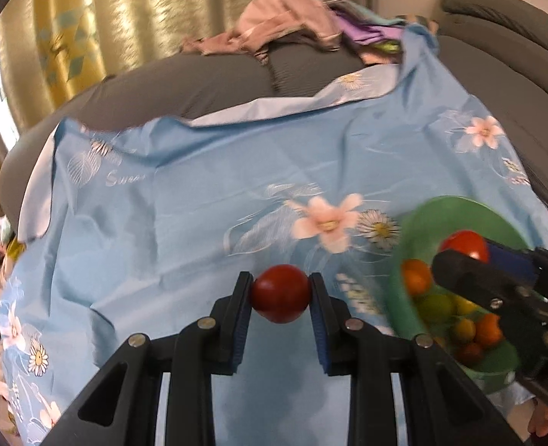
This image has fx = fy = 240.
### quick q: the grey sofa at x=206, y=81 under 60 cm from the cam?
yes

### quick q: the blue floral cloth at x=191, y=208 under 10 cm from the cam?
no

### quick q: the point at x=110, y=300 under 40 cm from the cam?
yes

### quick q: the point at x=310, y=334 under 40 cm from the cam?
yes

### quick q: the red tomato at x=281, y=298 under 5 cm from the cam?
no

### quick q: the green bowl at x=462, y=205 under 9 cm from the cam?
no

